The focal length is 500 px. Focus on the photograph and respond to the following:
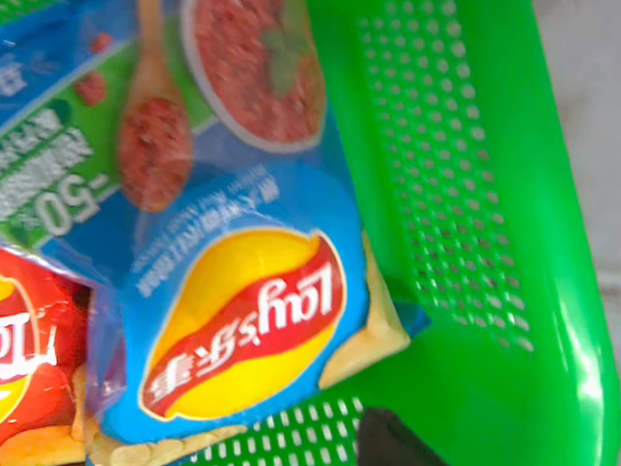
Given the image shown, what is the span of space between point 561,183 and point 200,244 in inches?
4.65

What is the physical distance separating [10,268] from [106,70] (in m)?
0.113

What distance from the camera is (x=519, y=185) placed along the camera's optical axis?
19.7cm

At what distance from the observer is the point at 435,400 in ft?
0.839

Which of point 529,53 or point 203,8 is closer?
point 203,8

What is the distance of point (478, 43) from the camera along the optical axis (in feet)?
0.627

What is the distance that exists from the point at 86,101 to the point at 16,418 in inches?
6.02

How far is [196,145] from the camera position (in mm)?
145

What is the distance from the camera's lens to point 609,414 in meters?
0.208

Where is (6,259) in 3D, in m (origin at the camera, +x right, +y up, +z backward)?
(-0.130, -0.013, -0.195)

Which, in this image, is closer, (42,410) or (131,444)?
(131,444)

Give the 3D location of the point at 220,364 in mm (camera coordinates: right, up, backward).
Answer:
(-32, -42, -178)

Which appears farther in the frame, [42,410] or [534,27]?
[42,410]

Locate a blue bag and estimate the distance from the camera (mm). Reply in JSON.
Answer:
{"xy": [221, 247], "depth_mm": 158}

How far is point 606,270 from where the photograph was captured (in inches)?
12.12

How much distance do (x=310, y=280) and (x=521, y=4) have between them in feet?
0.354

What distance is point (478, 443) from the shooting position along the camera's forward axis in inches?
9.18

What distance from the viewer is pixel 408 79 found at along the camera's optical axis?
0.760ft
